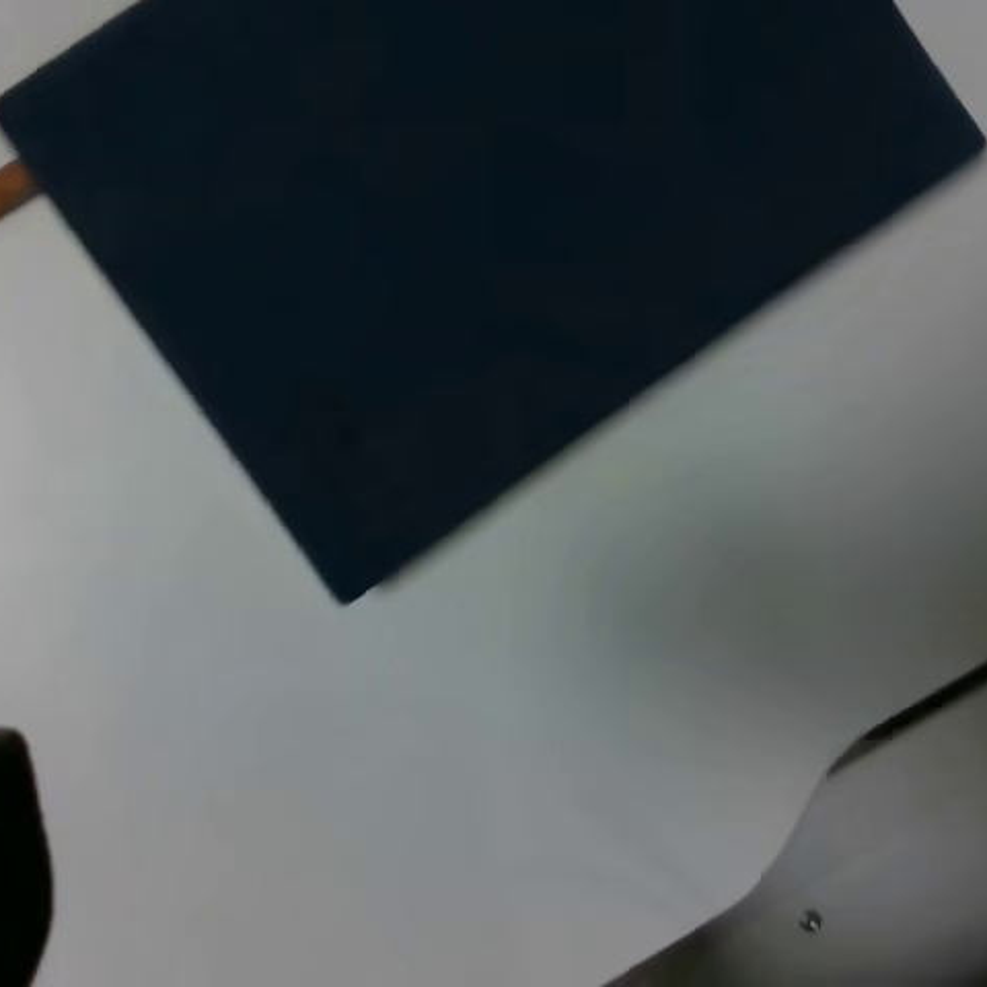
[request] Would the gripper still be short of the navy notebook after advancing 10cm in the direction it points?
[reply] yes
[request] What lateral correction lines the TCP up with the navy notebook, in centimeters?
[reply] 1.1cm left
